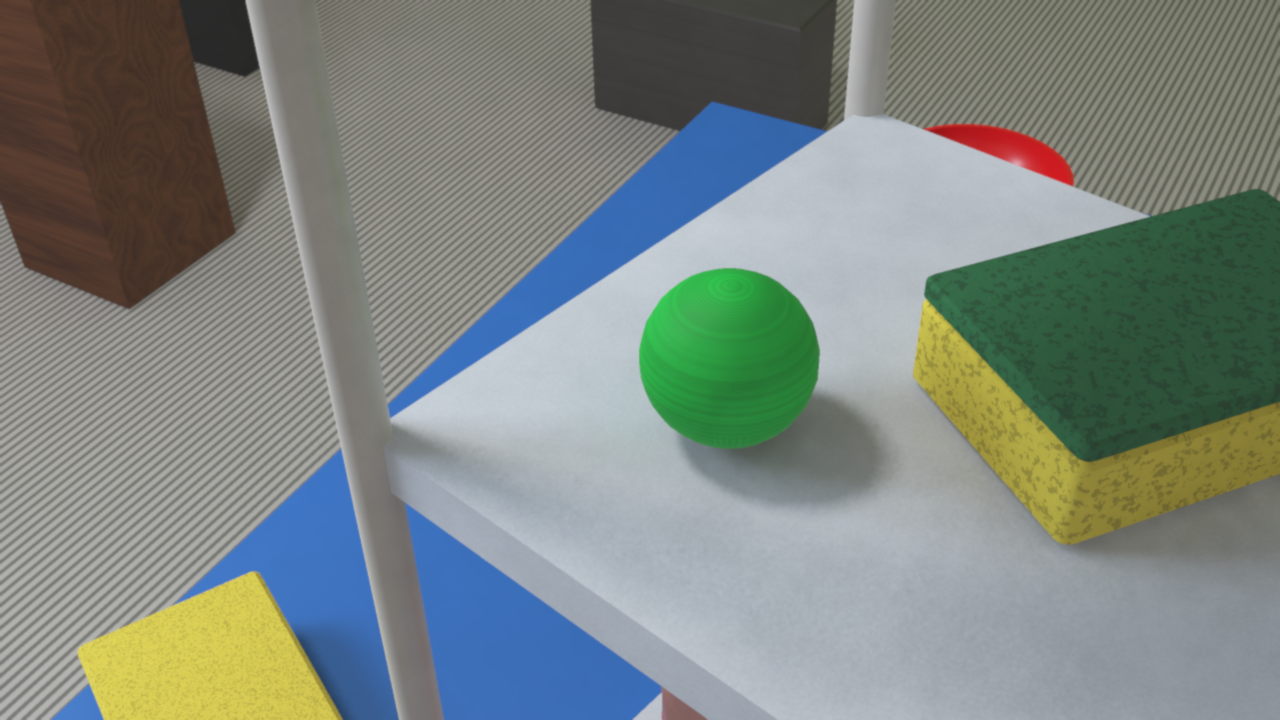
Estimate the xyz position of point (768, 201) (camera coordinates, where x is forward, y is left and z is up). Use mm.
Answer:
(417, -39, 48)

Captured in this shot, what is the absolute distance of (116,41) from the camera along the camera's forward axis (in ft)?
5.595

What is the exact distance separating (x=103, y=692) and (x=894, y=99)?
195.4 cm

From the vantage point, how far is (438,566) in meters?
0.609

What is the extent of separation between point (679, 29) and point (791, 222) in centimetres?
175.0

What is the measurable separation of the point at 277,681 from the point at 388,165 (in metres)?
1.704

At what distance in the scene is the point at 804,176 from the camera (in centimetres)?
42.8

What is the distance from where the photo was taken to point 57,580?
4.896 ft

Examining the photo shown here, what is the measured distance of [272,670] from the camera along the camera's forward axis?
1.708ft

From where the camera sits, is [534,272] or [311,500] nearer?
[311,500]

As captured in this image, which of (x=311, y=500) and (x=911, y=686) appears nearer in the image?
(x=911, y=686)

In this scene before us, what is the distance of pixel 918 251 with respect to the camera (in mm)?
395

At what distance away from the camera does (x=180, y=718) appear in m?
0.504

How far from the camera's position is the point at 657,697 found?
533 mm

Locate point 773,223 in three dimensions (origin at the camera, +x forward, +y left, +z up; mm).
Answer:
(408, -40, 41)

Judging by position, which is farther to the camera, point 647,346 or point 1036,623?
point 647,346

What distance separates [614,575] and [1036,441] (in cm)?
9.7

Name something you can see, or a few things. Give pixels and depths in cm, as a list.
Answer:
- ball (729, 358): 30.4 cm
